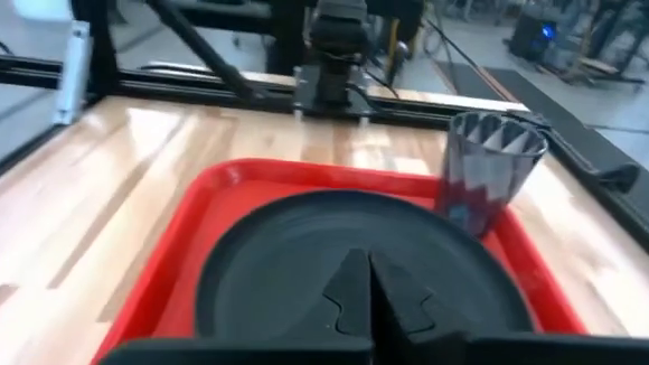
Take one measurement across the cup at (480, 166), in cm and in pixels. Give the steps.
Physical size ≈ 8.1 cm
Endpoints: (447, 143), (516, 191)
Size in pixels = √((516 - 447)² + (191 - 143)²) = 84 px
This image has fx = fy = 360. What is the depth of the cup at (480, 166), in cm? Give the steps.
Depth = focal length · physical size / size in pixels = 360 · 8.1 / 84 = 34.7 cm
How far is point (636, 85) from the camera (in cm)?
390.6
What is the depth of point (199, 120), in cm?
54.4
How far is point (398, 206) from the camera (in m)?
0.370
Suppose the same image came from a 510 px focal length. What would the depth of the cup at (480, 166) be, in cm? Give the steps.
Depth = focal length · physical size / size in pixels = 510 · 8.1 / 84 = 49.2 cm
